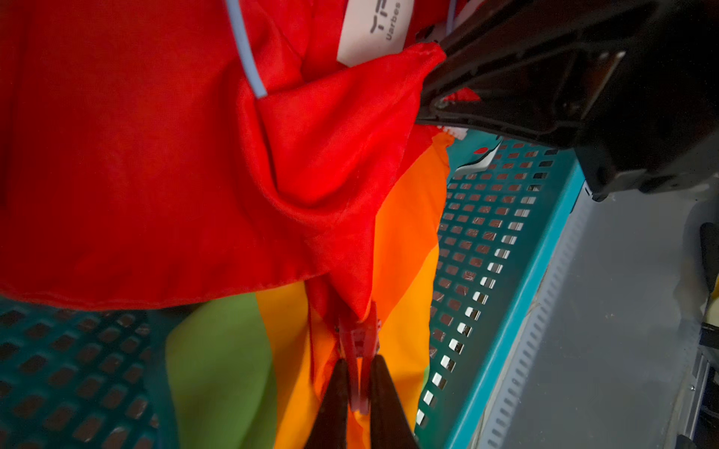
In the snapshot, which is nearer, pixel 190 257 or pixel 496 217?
pixel 190 257

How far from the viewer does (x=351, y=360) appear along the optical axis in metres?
0.097

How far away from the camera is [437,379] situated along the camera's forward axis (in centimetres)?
14.8

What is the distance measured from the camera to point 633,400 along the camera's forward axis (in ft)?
1.229

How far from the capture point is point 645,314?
0.390 m

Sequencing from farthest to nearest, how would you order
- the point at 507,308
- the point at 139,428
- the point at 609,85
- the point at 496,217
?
1. the point at 496,217
2. the point at 507,308
3. the point at 139,428
4. the point at 609,85

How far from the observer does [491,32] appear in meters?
0.090

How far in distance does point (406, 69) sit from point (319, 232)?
0.207ft

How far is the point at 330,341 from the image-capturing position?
120 millimetres

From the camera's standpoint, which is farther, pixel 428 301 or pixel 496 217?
pixel 496 217

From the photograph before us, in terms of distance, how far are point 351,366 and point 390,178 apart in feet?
0.226

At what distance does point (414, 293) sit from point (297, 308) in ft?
0.210

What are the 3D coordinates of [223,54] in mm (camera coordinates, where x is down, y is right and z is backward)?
(-58, -50, -92)

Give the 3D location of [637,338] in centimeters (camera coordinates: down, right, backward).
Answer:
(16.3, 42.2, -38.1)

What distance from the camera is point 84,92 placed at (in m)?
0.087

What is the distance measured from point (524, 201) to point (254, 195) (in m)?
0.175

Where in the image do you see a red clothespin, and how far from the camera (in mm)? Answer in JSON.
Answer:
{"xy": [359, 341], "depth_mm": 106}

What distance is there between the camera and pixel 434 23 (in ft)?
0.443
